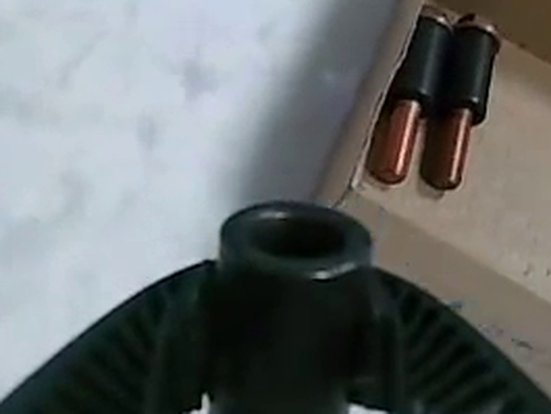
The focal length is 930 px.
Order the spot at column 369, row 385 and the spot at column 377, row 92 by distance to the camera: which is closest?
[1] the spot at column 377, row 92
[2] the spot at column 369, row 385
2
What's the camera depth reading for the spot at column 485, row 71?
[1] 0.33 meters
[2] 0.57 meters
1
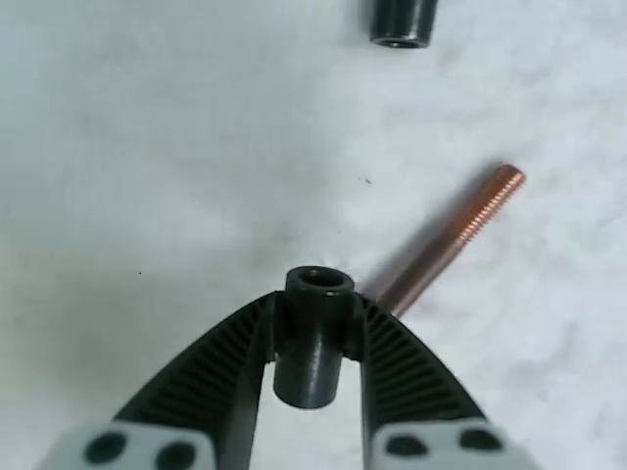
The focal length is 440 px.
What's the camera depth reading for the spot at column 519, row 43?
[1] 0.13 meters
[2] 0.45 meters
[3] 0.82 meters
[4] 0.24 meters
1
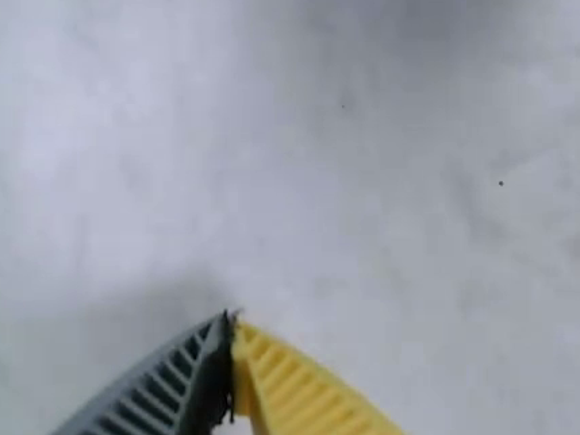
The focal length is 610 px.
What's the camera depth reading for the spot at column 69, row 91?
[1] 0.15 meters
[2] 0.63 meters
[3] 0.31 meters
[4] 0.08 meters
1
